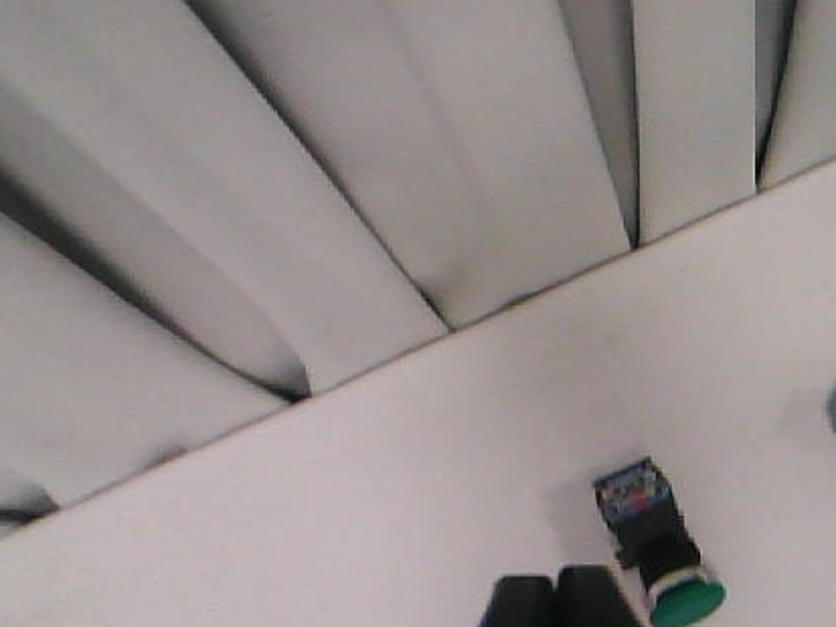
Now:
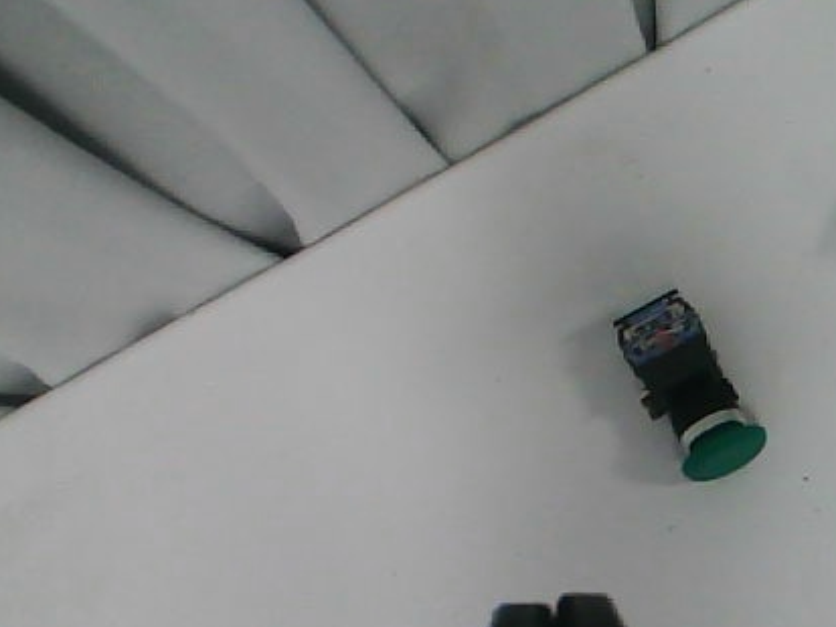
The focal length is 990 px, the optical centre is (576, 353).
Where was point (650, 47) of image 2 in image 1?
[634, 246]
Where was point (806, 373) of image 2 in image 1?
[762, 539]
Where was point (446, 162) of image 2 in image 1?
[448, 329]
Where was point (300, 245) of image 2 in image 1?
[310, 392]
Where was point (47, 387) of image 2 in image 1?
[57, 506]
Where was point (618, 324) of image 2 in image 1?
[596, 485]
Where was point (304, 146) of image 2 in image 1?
[333, 311]
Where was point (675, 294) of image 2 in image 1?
[648, 461]
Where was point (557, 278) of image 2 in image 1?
[543, 438]
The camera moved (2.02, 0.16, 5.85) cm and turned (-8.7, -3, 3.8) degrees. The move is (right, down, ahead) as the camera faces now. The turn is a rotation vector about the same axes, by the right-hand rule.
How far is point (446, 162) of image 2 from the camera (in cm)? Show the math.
Same point in image 1: (448, 329)
Lens distortion: small
With the camera's turn undone = (448, 329) rotated by (8.7, 3, -3.8) degrees = (493, 184)
Parallax in x = 493 - 446 = 47 px
Pixels from centre = 493 - 576 = -83 px
Depth = (focal length * move right - pixels from centre * move ahead) / parallax = (990 * 2.02 - (-83) * 5.85) / 47 = (1999.8 - (-485.55)) / 47 = 2485.35 / 47 = 52.9 cm
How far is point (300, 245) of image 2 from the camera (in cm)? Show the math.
Same point in image 1: (310, 392)
Lens distortion: small
With the camera's turn undone = (310, 392) rotated by (8.7, 3, -3.8) degrees = (362, 257)
Parallax in x = 362 - 300 = 62 px
Pixels from centre = 362 - 576 = -214 px
Depth = (focal length * move right - pixels from centre * move ahead) / parallax = (990 * 2.02 - (-214) * 5.85) / 62 = (1999.8 - (-1251.9)) / 62 = 3251.7 / 62 = 52.4 cm
